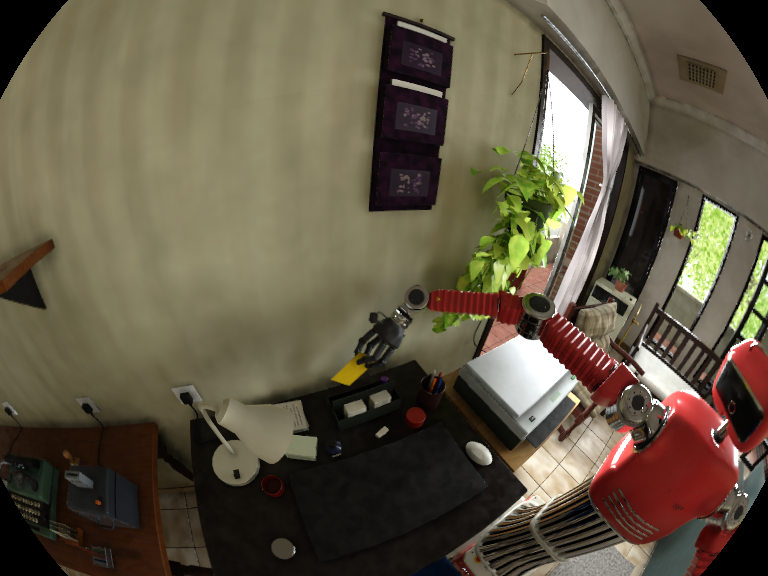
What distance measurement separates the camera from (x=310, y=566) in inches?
13.16

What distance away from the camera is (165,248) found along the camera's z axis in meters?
0.425

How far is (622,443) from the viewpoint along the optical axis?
0.375 m

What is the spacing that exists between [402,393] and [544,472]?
51.42 inches

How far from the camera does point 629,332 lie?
2.106 m

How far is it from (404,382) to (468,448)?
1.119 ft

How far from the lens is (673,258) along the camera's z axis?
1494 millimetres

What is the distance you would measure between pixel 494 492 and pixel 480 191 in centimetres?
95.0

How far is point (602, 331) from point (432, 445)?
148.3 cm

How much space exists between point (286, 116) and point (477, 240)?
29.13 inches

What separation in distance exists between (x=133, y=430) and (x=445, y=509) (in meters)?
1.055

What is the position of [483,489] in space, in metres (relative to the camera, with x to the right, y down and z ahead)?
(0.282, 0.571, 0.536)

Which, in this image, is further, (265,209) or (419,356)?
(419,356)

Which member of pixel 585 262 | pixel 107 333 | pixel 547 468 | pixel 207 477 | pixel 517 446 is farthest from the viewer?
pixel 585 262

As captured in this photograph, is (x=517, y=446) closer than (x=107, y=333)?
No

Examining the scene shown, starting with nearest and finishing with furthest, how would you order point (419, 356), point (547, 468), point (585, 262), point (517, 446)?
point (517, 446)
point (419, 356)
point (547, 468)
point (585, 262)

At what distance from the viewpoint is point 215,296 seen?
0.542 metres

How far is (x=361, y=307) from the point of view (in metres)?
0.786

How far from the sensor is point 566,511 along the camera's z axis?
0.416 metres

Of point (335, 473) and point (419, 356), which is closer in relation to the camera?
point (335, 473)

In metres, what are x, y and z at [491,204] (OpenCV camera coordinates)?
(0.386, -0.300, 0.838)

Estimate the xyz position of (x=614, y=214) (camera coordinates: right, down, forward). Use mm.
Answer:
(2233, -712, 1717)

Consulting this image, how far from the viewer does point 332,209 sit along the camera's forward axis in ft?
1.935
